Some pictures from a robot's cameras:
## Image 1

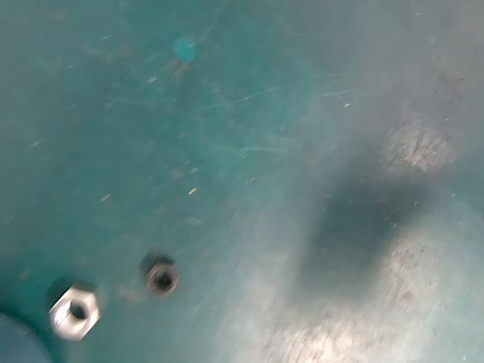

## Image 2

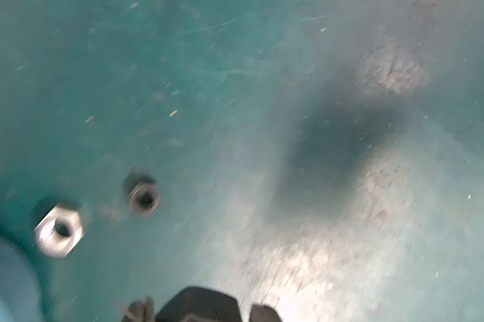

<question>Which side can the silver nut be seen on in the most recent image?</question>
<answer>left</answer>
